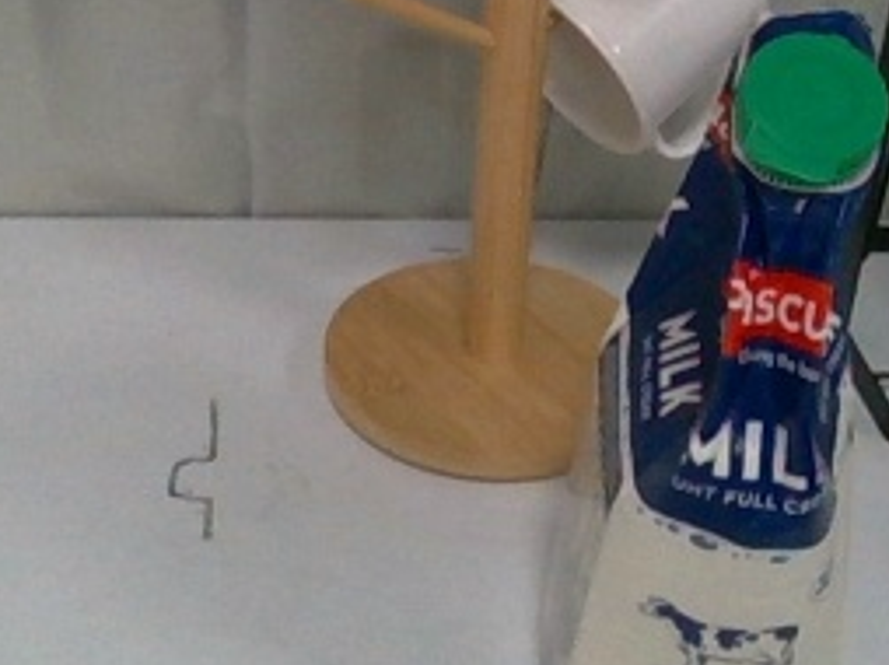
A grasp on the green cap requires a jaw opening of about 0.028 m.
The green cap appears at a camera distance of 0.273 m.
